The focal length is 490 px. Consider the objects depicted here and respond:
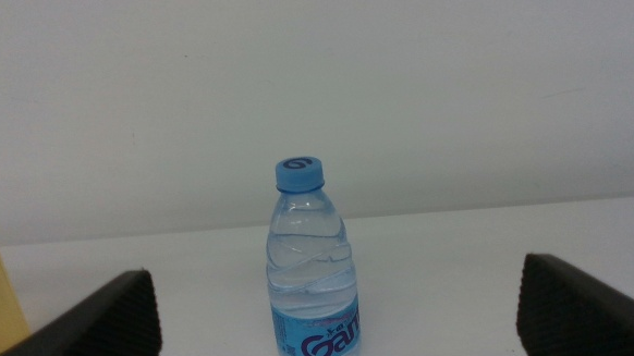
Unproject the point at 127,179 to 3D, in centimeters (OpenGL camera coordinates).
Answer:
(-24.1, -0.1, -62.8)

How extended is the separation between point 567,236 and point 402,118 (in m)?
0.225

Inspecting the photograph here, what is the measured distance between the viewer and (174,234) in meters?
0.592

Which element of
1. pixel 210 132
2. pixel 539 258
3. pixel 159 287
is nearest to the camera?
pixel 539 258

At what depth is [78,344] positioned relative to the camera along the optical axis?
0.086m

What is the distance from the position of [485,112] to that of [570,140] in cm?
11.8

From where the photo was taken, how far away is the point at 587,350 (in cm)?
9.2

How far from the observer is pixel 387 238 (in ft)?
1.795

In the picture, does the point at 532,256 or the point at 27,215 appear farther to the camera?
the point at 27,215

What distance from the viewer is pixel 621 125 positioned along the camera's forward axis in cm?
61.9

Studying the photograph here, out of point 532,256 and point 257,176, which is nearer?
point 532,256

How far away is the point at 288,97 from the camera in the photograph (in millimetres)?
594

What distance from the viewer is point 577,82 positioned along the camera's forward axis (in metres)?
0.596

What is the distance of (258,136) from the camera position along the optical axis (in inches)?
24.07

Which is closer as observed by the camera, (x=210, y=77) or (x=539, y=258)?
(x=539, y=258)

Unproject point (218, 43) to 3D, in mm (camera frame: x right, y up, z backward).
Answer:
(-114, 156, -569)

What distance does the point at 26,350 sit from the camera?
3.26 inches

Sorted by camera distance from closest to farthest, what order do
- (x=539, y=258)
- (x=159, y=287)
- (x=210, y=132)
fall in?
(x=539, y=258)
(x=159, y=287)
(x=210, y=132)

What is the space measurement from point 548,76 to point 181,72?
0.436 m

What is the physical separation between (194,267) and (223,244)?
0.048m

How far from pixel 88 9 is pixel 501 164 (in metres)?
0.528

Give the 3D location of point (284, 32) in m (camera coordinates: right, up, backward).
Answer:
(-0.037, 0.167, -0.566)

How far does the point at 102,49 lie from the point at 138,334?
536mm
